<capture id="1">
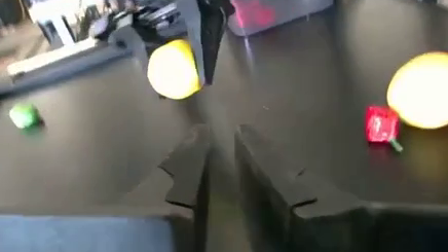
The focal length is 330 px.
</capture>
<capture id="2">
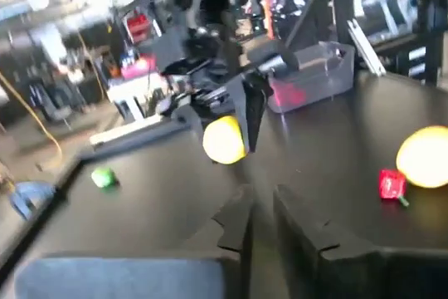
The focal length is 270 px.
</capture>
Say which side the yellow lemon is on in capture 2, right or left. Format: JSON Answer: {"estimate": "right"}
